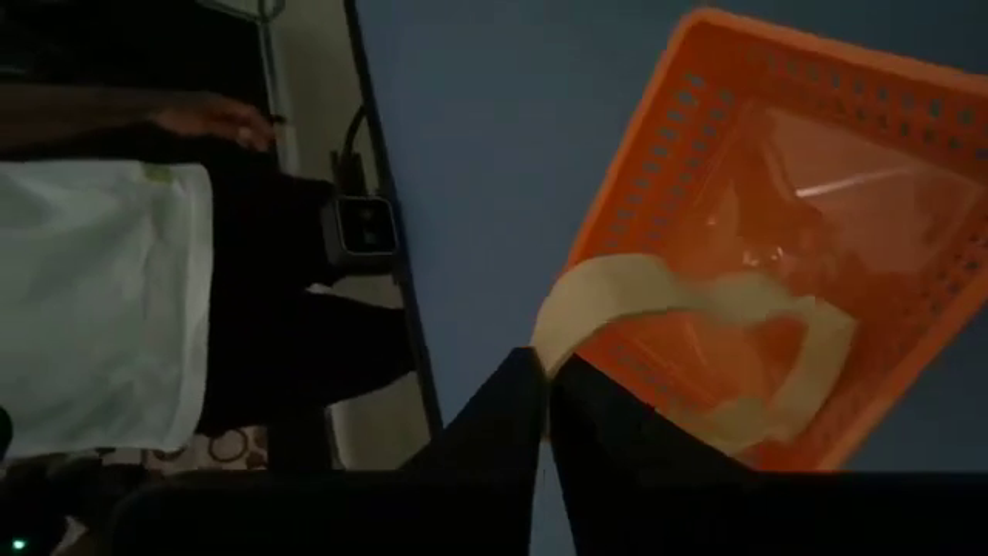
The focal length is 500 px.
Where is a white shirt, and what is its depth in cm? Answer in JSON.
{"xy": [104, 221], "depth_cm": 56.1}
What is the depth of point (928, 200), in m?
0.17
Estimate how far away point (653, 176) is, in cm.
20.3
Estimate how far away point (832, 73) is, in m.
0.15
